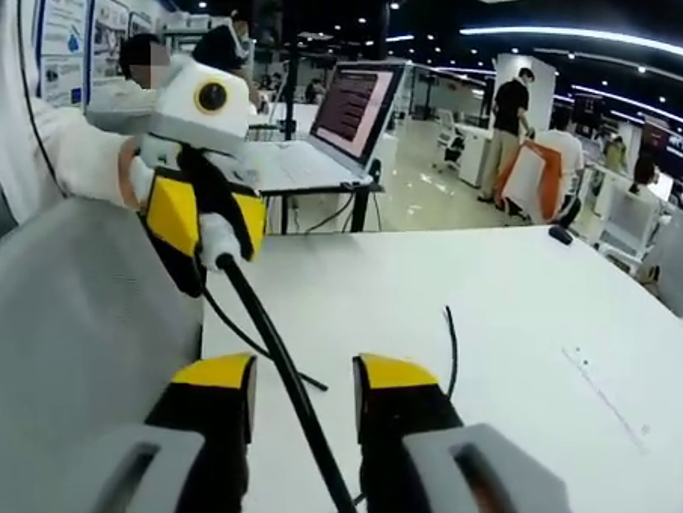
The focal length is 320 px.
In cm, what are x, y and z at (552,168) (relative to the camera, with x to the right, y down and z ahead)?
(175.8, -64.6, 211.3)

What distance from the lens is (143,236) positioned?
332mm

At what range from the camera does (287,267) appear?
1.918 ft

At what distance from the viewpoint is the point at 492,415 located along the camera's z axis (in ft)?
1.137

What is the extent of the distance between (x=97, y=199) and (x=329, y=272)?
1.370 feet

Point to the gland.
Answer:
(222, 251)

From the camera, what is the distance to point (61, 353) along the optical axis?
6.87 inches

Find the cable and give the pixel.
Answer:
(281, 367)

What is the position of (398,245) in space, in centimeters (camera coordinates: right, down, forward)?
(13.1, -2.4, 71.9)

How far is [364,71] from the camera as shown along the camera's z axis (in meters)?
0.638

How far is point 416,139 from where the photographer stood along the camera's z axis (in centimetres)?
509.9

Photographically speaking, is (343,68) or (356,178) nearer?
(356,178)

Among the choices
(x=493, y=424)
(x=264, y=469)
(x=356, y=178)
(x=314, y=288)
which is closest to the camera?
(x=264, y=469)

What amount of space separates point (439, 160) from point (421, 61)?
80.54 inches

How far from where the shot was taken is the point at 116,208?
287 mm

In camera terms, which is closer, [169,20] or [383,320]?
[383,320]

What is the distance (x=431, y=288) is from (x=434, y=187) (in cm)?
331.3

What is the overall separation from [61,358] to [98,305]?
0.245 ft

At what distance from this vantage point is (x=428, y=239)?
2.534ft
